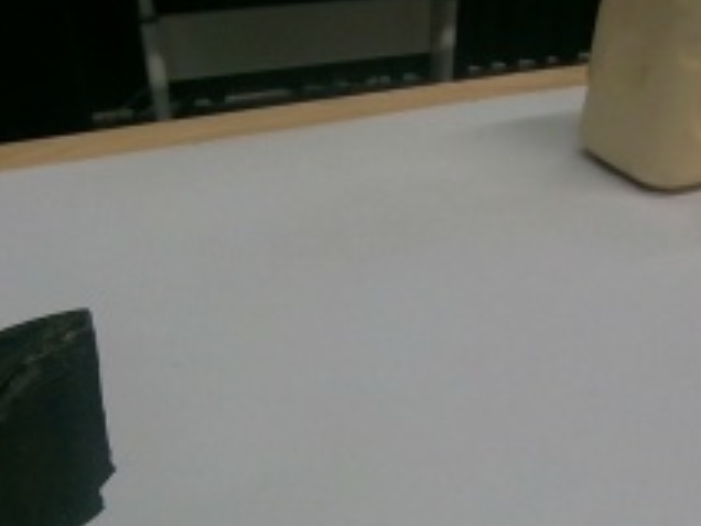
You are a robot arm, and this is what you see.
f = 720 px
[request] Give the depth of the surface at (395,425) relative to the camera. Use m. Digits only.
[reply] 0.242
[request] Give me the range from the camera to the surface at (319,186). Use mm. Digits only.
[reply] 402
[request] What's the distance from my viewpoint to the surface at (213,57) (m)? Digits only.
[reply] 1.786
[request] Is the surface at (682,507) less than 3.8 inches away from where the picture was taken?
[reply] No
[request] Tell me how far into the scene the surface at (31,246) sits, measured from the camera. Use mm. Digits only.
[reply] 347
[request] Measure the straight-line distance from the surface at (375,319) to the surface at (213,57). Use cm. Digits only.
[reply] 161.2
